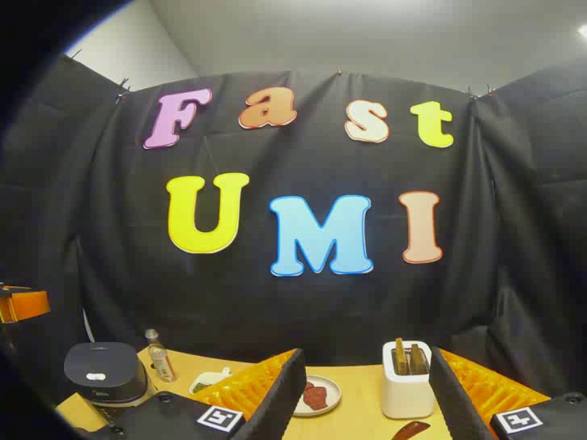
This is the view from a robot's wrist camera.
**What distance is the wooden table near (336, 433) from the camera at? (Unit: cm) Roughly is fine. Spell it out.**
Thirty-nine centimetres.

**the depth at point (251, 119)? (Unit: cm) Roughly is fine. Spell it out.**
One hundred one centimetres.

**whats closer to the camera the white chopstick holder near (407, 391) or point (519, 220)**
The white chopstick holder near (407, 391).

